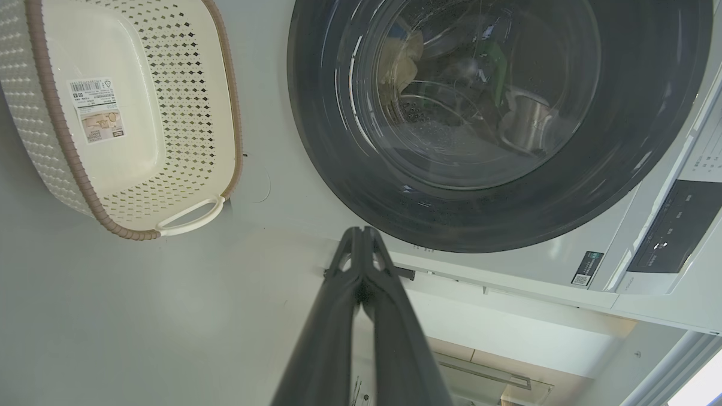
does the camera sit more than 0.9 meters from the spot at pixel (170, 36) No
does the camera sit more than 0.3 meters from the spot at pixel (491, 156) Yes
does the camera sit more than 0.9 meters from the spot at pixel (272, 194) No
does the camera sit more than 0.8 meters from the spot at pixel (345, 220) No
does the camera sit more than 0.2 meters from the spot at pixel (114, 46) Yes
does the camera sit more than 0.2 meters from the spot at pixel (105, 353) Yes
